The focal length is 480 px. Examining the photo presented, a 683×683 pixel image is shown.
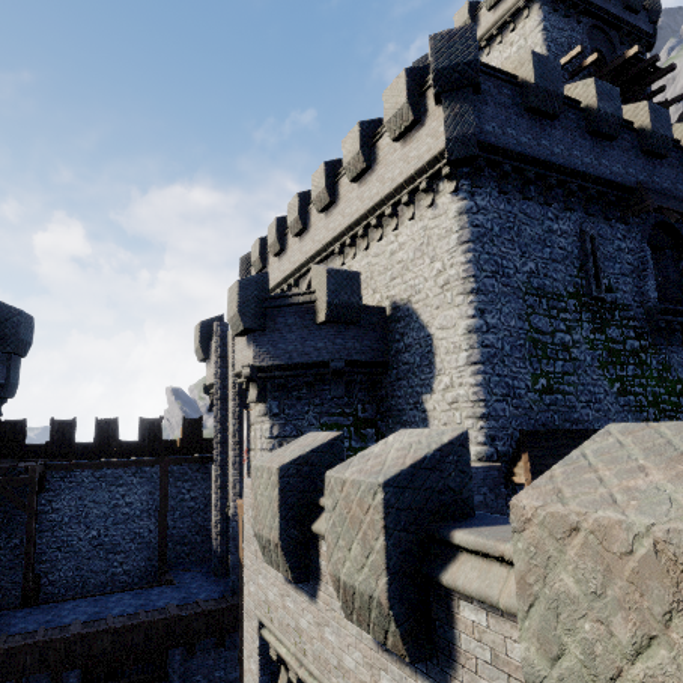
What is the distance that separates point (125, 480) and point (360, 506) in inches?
798

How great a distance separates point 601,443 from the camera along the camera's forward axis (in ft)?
12.5

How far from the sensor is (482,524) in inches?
197

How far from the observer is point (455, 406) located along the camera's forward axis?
14368 millimetres

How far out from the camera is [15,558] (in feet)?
63.8

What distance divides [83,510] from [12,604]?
171 inches

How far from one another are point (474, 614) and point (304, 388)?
1309 cm

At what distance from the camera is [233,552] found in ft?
58.9

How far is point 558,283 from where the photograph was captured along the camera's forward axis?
15855mm

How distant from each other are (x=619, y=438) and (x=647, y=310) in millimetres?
16516

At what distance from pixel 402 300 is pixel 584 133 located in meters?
8.44

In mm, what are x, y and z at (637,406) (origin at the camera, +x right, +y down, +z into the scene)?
(9917, 2240, 16653)

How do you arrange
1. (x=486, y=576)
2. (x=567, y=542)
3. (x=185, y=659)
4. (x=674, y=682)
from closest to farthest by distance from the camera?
(x=674, y=682)
(x=567, y=542)
(x=486, y=576)
(x=185, y=659)

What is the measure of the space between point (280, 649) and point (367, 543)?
5.11 metres

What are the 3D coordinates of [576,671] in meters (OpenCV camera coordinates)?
(1.42, 2.01, 2.92)

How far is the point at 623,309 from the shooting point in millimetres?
17249

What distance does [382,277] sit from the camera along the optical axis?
18.2 metres

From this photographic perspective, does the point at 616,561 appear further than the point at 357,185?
No

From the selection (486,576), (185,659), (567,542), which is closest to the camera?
(567,542)

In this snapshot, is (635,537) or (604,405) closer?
(635,537)

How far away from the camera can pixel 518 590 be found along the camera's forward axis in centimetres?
334

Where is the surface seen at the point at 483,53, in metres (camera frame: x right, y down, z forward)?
(8.99, -18.33, 31.91)

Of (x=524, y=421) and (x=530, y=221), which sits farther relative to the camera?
(x=530, y=221)
